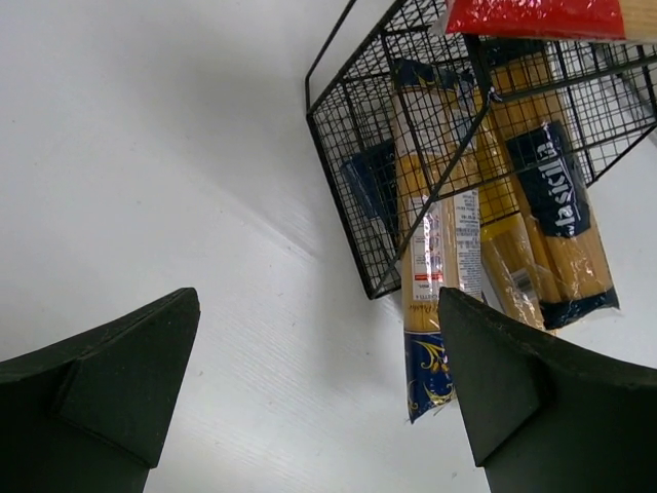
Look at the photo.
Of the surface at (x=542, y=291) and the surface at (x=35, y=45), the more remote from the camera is the surface at (x=542, y=291).
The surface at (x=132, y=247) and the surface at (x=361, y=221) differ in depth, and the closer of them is the surface at (x=132, y=247).
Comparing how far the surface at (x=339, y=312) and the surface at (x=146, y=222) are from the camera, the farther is the surface at (x=339, y=312).
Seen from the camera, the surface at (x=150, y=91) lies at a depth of 13.7 inches.
